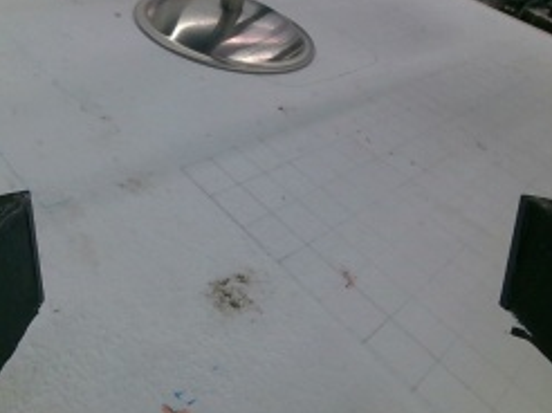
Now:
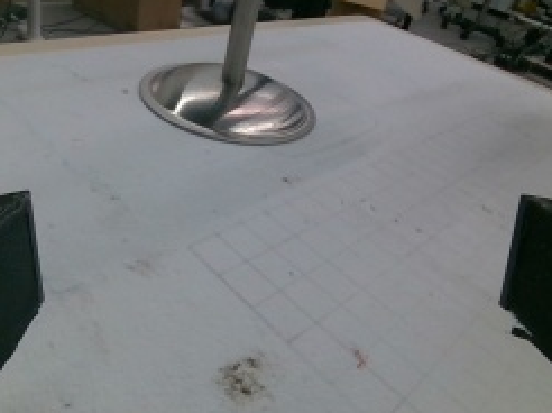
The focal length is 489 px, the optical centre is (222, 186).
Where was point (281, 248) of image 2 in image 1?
[274, 173]
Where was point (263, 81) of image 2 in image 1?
[264, 11]
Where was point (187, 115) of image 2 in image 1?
[184, 41]
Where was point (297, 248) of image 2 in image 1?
[290, 174]
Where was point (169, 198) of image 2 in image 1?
[162, 121]
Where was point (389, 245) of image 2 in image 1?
[383, 176]
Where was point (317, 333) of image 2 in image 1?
[307, 254]
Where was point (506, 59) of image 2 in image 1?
[509, 10]
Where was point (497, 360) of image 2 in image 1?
[482, 286]
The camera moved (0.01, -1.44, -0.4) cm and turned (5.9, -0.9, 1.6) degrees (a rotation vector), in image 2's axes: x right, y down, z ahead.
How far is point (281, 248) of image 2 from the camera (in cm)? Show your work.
Match in image 1: (274, 173)
Lens distortion: small
Without the rotation = (274, 173) rotated by (-5.9, 0.9, -1.6) degrees = (282, 222)
Disparity in y = 222 - 248 = -26 px
Pixels from centre = 222 - 186 = 36 px
Depth = (focal length * move down - pixels from centre * move ahead) / disparity = (489 * (-1.44) - 36 * (-0.4)) / (-26) = (-704.16 - (-14.4)) / (-26) = -689.76 / (-26) = 26.5 cm
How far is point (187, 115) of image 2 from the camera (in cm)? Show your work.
Match in image 1: (184, 41)
Lens distortion: small
Without the rotation = (184, 41) rotated by (-5.9, 0.9, -1.6) degrees = (189, 95)
Disparity in y = 95 - 115 = -20 px
Pixels from centre = 95 - 186 = -91 px
Depth = (focal length * move down - pixels from centre * move ahead) / disparity = (489 * (-1.44) - (-91) * (-0.4)) / (-20) = (-704.16 - 36.4) / (-20) = -740.56 / (-20) = 37.0 cm
